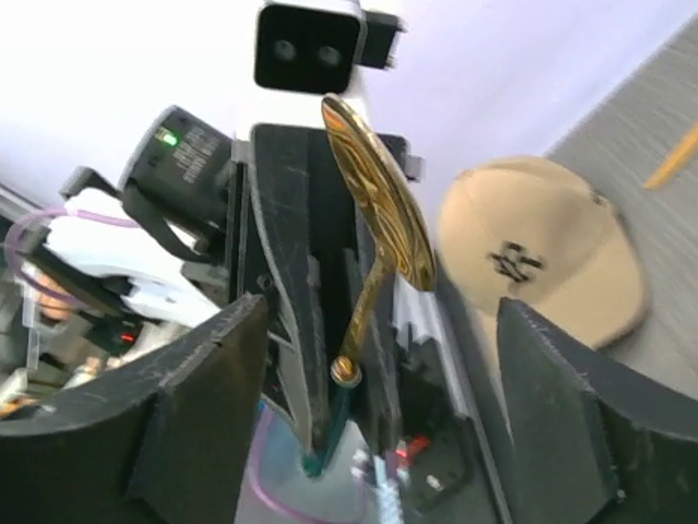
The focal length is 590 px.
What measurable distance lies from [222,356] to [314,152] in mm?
141

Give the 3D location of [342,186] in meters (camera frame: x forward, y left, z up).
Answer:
(0.234, 0.002, 0.030)

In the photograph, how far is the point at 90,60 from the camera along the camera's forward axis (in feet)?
2.31

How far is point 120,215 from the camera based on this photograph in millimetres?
482

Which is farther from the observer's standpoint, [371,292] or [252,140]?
[252,140]

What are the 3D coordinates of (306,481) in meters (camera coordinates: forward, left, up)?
(0.745, 0.051, -0.273)

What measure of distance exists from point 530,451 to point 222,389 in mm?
56

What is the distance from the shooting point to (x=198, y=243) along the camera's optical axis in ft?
1.09

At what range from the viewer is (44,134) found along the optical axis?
2.463 feet

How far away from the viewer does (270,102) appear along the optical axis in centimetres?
24.6

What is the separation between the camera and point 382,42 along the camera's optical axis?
0.791ft

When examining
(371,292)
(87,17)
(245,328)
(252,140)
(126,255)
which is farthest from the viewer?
(87,17)

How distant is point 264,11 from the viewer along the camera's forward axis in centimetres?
22.4

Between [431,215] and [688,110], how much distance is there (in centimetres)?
37.1

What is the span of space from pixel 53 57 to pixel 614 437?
0.78m

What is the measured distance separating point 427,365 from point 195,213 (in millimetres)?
426

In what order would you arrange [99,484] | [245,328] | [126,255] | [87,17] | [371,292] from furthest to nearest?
[87,17], [126,255], [371,292], [245,328], [99,484]

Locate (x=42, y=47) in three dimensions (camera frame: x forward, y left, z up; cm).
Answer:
(69.2, 35.3, 24.9)

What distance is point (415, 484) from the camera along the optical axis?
1.886 ft

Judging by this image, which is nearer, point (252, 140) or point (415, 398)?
point (252, 140)

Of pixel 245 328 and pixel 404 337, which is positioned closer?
pixel 245 328

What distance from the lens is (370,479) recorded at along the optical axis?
648 mm

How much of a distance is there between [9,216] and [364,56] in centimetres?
68.8
